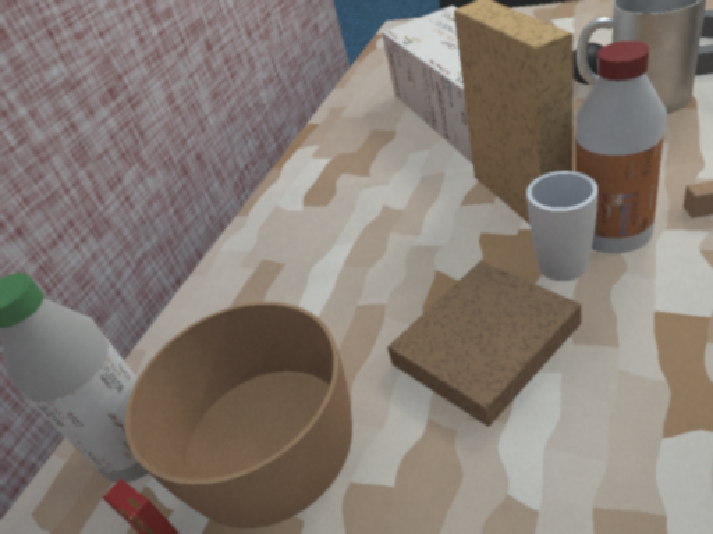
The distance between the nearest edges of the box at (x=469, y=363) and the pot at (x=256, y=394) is 4 cm.
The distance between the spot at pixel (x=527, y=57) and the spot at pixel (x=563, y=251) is 13 cm.
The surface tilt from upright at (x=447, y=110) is 0 degrees.
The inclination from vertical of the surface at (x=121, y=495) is 90 degrees.
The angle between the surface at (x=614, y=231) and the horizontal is 90 degrees.
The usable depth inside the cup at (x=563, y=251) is 7 cm.
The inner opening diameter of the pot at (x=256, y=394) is 13 cm.
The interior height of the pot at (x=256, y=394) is 6 cm.
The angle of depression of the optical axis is 40 degrees.
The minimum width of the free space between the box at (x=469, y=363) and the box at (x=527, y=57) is 7 cm.
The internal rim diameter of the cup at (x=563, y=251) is 4 cm.
